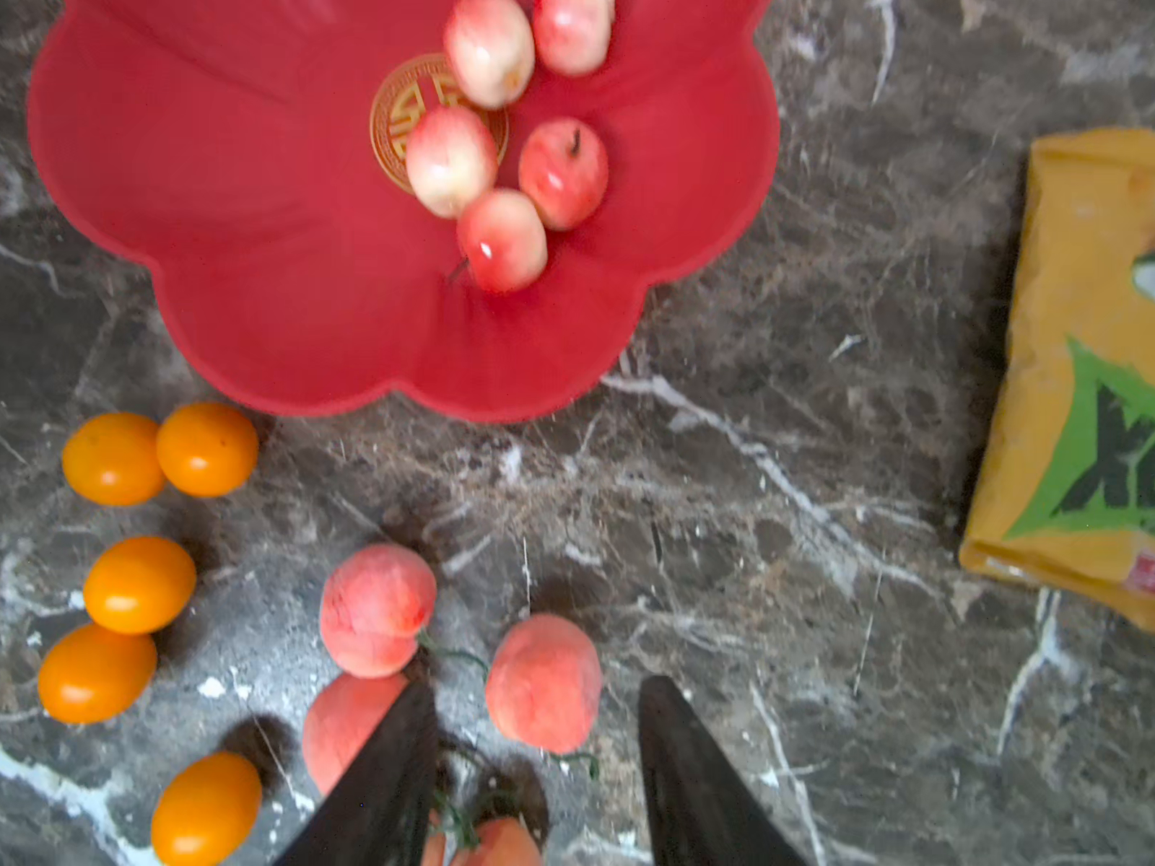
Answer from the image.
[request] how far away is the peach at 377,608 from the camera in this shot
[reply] 0.163 meters.
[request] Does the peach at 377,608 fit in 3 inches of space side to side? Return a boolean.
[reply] True
